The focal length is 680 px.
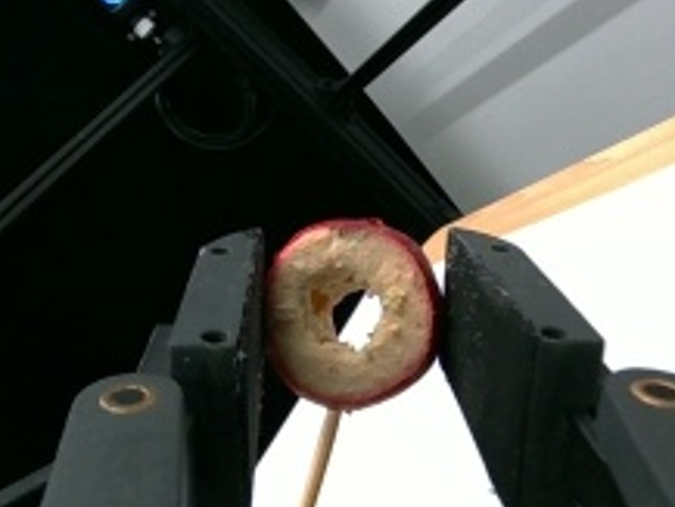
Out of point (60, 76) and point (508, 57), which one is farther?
point (508, 57)

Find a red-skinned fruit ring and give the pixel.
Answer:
(353,312)

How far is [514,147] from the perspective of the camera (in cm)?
161.0

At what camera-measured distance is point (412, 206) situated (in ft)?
4.897

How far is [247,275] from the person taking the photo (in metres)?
0.088

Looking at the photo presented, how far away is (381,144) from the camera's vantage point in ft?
4.894

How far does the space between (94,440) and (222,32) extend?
1388 millimetres

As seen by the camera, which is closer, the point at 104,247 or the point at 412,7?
the point at 104,247

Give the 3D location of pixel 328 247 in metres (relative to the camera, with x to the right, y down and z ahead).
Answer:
(-0.001, -0.001, 0.091)

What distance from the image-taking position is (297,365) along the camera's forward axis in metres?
0.091

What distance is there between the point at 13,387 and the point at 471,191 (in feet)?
3.779

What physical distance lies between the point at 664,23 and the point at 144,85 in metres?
1.018

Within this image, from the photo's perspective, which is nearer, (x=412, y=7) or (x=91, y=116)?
(x=91, y=116)

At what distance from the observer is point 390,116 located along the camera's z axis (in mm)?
1722

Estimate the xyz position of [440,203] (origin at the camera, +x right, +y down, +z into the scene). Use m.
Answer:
(0.228, -0.112, 1.533)

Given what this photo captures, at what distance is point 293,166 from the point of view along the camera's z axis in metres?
1.525

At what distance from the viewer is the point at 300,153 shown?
1.539 metres

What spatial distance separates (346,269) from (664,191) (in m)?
0.320
